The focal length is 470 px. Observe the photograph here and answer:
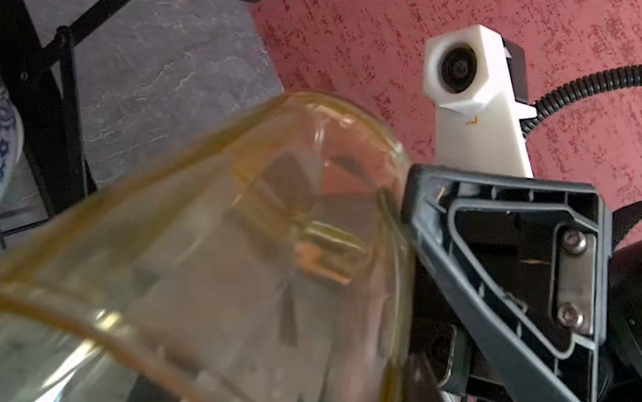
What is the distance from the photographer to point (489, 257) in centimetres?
16.2

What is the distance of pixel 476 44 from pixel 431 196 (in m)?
0.108

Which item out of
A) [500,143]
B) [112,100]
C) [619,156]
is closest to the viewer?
[500,143]

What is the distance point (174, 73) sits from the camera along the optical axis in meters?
0.527

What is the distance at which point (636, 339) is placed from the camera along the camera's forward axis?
0.198 metres

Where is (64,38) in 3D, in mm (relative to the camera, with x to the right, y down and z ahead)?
(-156, -95, 296)

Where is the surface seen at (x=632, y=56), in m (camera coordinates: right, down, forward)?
(0.406, -0.174, 0.557)

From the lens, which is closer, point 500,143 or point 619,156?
point 500,143

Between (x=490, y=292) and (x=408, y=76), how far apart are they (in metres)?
0.611

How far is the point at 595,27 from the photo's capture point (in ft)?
1.857

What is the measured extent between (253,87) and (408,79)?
23.3 cm

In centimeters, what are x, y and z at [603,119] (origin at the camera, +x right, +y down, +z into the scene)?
(38.3, -10.2, 59.6)

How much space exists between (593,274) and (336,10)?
2.157ft

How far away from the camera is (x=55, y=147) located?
33.1cm

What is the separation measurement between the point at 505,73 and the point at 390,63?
0.527 m

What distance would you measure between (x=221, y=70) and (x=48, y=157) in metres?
0.296

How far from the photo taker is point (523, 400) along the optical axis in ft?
0.437

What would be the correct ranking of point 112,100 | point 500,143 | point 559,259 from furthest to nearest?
point 112,100, point 500,143, point 559,259

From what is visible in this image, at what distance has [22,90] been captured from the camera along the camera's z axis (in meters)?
0.333

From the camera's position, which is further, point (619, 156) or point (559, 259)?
point (619, 156)

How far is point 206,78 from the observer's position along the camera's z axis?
56.9 cm

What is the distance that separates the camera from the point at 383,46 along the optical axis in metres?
0.701
